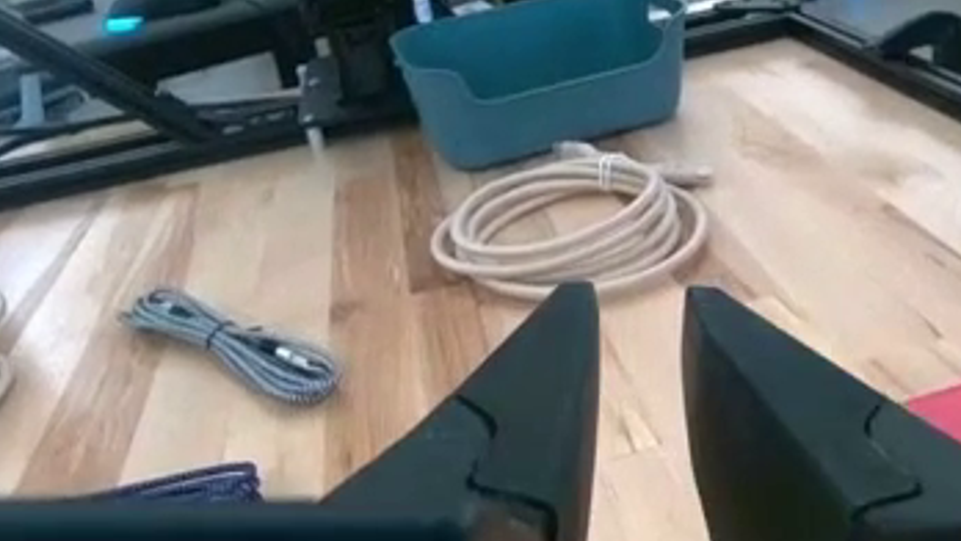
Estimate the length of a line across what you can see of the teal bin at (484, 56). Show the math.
Physical span: about 18.9 cm
Edge pixels: (414, 106), (681, 36)
Span in the image = sqrt((681 - 414)^2 + (106 - 36)^2) = 276 px
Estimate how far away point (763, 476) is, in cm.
7.6
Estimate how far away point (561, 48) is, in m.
0.729
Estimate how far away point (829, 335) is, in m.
0.385
